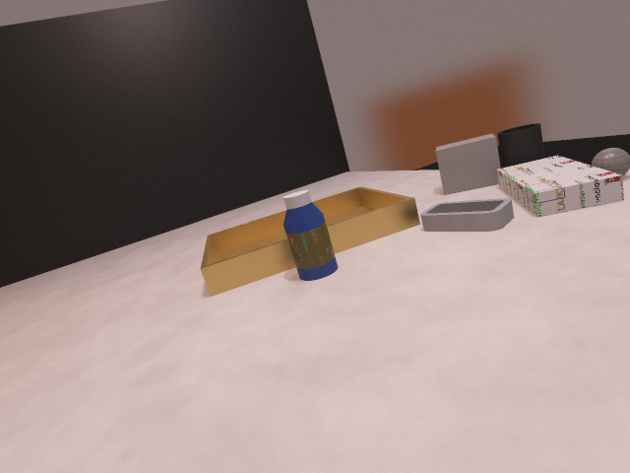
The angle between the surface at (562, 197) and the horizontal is 90°.
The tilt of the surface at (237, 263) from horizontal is 89°.
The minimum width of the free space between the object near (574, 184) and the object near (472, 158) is 0.02 m.
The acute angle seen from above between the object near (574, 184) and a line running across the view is 78°.
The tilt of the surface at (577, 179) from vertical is 88°.
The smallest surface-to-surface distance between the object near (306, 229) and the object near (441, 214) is 0.13 m.
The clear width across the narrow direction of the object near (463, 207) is 0.04 m.
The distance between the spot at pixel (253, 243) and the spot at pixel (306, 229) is 0.28 m.
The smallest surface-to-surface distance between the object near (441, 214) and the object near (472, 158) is 0.13 m.
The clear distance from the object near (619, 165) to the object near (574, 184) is 0.01 m.
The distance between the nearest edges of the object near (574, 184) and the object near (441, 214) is 0.02 m.
